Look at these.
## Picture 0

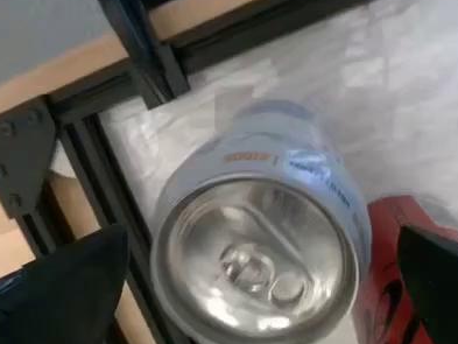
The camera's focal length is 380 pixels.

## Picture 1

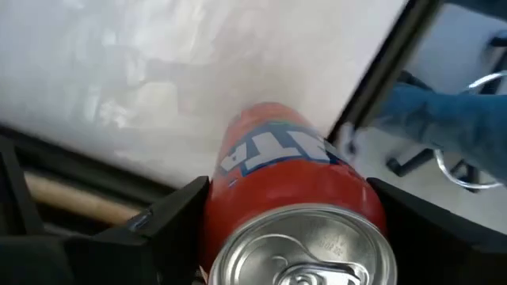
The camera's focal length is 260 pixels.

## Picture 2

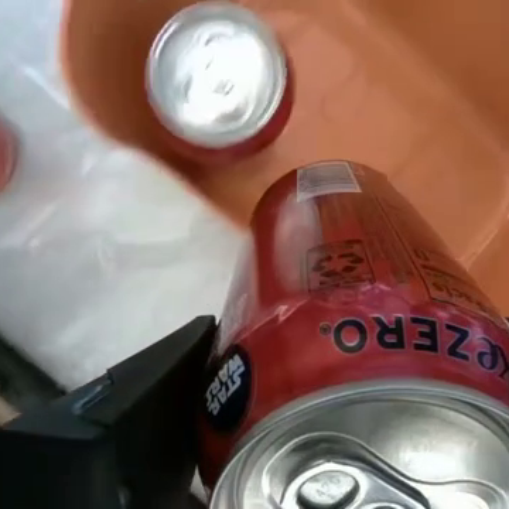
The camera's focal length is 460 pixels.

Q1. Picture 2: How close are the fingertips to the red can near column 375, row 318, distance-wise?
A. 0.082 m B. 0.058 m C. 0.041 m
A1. C. 0.041 m

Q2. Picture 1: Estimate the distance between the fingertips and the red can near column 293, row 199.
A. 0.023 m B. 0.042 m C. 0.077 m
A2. B. 0.042 m

